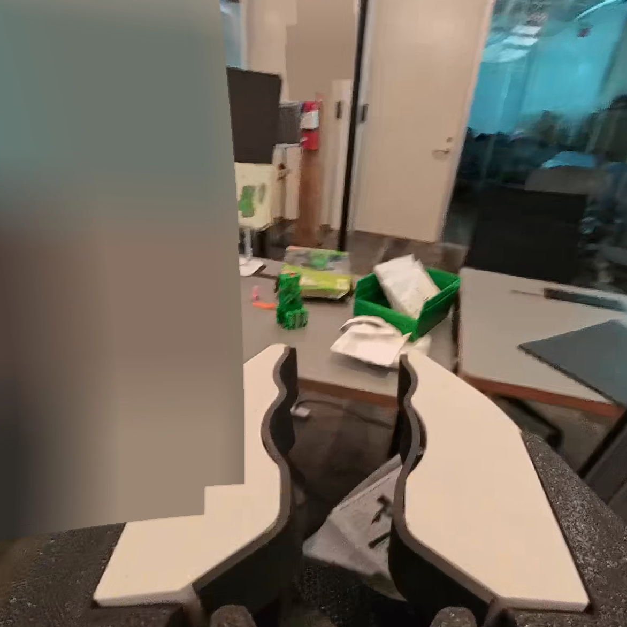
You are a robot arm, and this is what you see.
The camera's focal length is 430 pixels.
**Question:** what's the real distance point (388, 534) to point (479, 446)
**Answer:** Estimated: 102.2 centimeters.

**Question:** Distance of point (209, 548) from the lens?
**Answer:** Point (209, 548) sits about 6.4 centimeters away.

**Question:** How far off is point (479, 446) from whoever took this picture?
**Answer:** Somewhere near 8.2 centimeters.

